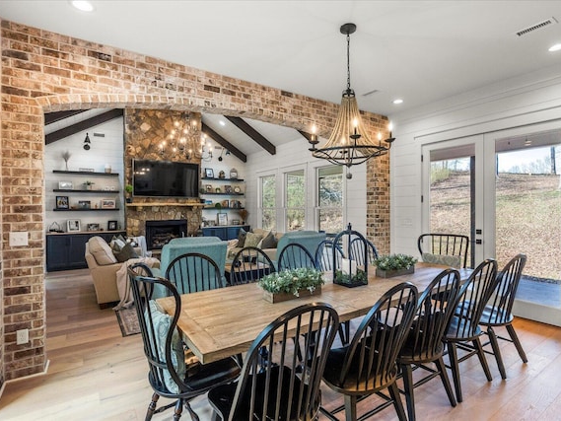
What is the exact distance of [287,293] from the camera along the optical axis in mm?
2187

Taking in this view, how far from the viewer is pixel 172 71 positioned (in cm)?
349

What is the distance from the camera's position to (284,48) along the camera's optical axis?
10.4 feet

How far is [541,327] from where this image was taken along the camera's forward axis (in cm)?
352

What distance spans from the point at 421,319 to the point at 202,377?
145cm

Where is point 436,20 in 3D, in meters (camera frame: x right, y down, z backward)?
(1.30, -1.58, -2.64)

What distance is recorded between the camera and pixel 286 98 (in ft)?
14.1

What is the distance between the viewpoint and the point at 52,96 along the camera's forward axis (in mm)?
2888

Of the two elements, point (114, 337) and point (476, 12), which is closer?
point (476, 12)

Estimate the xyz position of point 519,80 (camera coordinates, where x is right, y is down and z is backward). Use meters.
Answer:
(2.85, -1.55, -3.75)

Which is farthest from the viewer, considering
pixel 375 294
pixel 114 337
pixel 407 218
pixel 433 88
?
pixel 407 218

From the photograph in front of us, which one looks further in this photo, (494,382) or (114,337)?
(114,337)

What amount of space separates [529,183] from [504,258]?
969mm

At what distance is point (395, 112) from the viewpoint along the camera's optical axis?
5191 mm

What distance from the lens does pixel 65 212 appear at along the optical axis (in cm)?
780

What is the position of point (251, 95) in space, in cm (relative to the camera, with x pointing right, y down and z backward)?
(-35, -142, -400)

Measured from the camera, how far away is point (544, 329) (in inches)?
136

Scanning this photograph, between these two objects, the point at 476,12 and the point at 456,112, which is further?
the point at 456,112

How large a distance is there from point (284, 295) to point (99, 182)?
7602 mm

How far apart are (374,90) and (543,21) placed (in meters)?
1.86

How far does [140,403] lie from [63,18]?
10.1 feet

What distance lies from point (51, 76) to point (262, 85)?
7.06 ft

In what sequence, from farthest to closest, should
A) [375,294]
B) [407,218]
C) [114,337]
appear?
[407,218] → [114,337] → [375,294]
